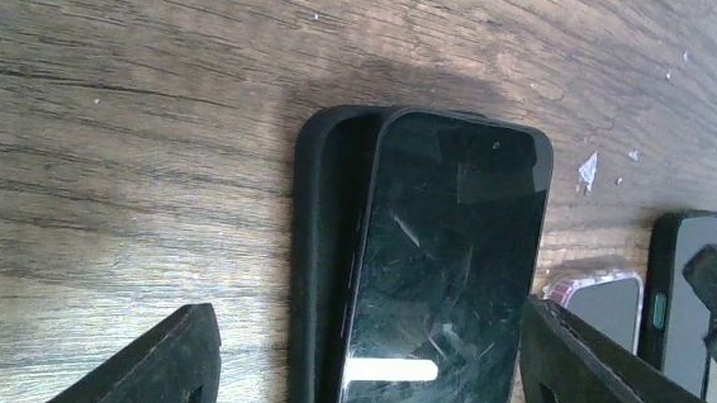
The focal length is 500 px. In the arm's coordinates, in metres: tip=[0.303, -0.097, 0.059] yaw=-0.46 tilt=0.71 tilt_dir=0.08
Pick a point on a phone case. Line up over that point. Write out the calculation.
Phone case: pixel (326, 175)
Where the gripper would land: (258, 265)
Offset right in the image ≈ 0.014 m
Offset up in the image ≈ 0.025 m
Image right, in the arm's axes = (cos(yaw), sin(yaw)) = (cos(-0.46), sin(-0.46)) = (0.896, -0.444)
Image up, in the arm's axes = (-sin(yaw), cos(yaw)) = (0.444, 0.896)
Move = offset right × image right + offset up × image up = 0.014 × (0.896, -0.444) + 0.025 × (0.444, 0.896) = (0.024, 0.016) m
Goal = tip + move = (0.303, -0.097) + (0.024, 0.016) = (0.327, -0.081) m
Length of the move = √(0.024² + 0.016²) = 0.029 m
Lined up before the move (within 0.02 m)? 0.029 ≥ 0.02, so no
